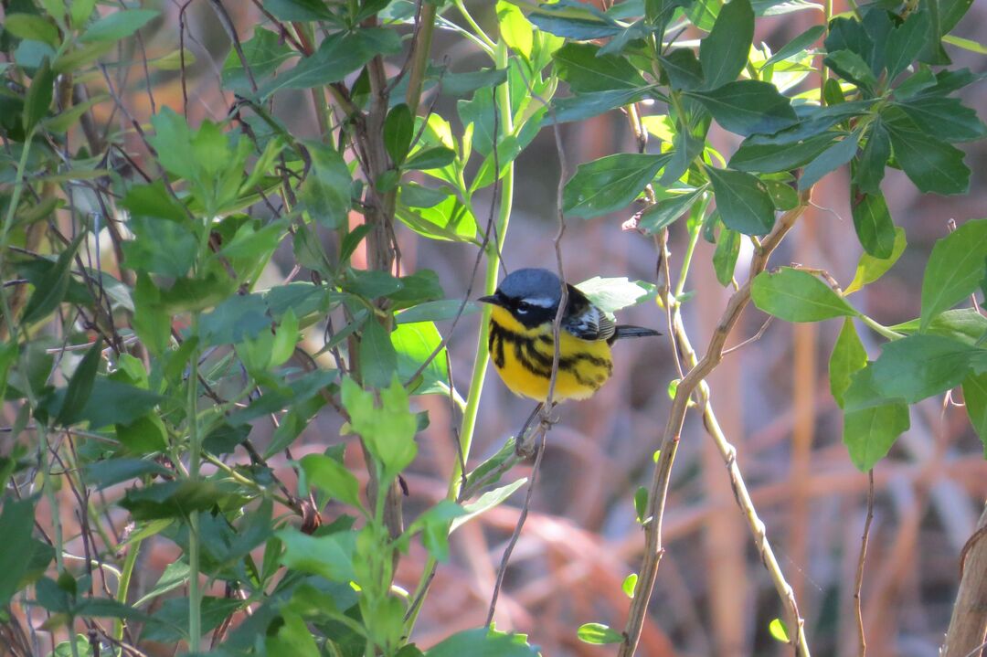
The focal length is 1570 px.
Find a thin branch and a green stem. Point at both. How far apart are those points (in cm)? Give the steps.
Thin branch: pixel (860, 565), depth: about 69.1 cm
Green stem: pixel (483, 327), depth: about 66.2 cm
Offset across the image: about 19.5 cm
Depth offset = 69.1 - 66.2 = 2.9 cm
Straight-line distance = sqrt(offset across the image^2 + depth offset^2) = sqrt(19.5^2 + 2.9^2) = 19.7 cm
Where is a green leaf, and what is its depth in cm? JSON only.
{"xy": [335, 59], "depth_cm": 57.6}
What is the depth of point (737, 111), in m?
0.582
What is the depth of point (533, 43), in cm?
71.2
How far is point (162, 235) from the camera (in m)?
0.497
